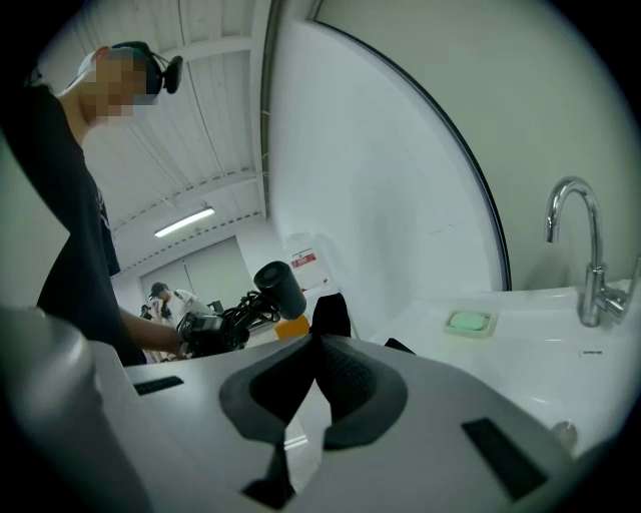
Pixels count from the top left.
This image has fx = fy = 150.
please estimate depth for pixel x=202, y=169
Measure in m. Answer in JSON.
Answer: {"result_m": 1.72}
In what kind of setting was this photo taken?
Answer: Indoors, beside a wash basin
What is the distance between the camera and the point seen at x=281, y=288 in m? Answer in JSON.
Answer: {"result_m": 0.28}
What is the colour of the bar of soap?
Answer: Light green
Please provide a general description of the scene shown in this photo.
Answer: A wide-angle view from a gripper shows a wash basin with a curved chrome tap and a small soap dish on its rim. On the left, a person in dark clothing and a cap stands near a dark device with cables, and at least one other person is visible in the background. Above them is a pale ceiling with a lit strip light.
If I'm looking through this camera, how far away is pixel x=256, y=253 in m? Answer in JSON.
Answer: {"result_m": 3.91}
